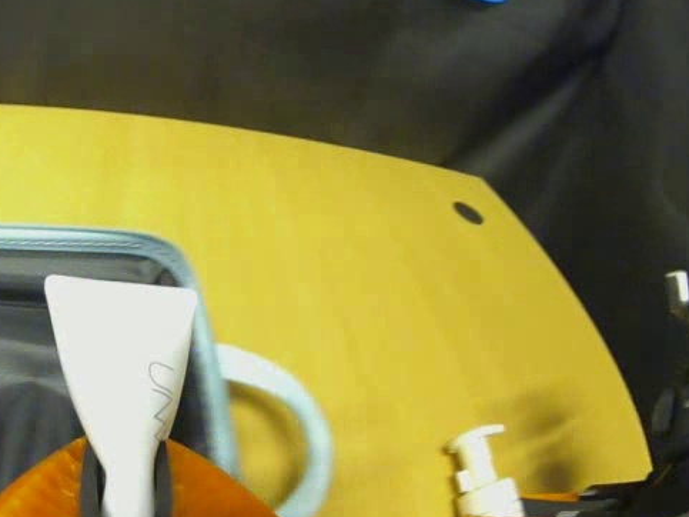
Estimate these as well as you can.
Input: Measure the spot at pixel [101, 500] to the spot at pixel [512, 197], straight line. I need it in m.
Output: Roughly 0.866 m.
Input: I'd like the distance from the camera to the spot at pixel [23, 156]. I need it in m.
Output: Roughly 0.405 m.
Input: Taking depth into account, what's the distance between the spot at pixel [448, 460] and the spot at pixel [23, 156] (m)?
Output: Roughly 0.554 m.
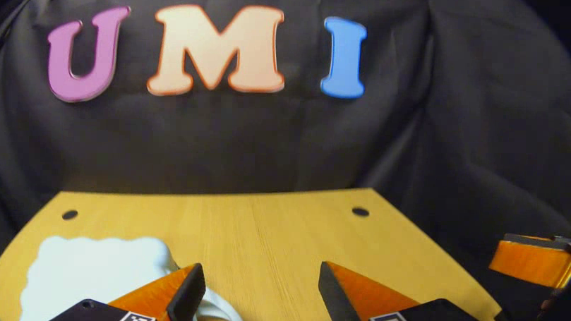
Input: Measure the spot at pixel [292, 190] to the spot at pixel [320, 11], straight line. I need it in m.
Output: Roughly 0.657 m.
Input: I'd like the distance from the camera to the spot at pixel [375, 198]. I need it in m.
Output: Roughly 0.700 m.
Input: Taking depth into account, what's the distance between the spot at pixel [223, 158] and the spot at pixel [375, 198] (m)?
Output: Roughly 0.504 m.
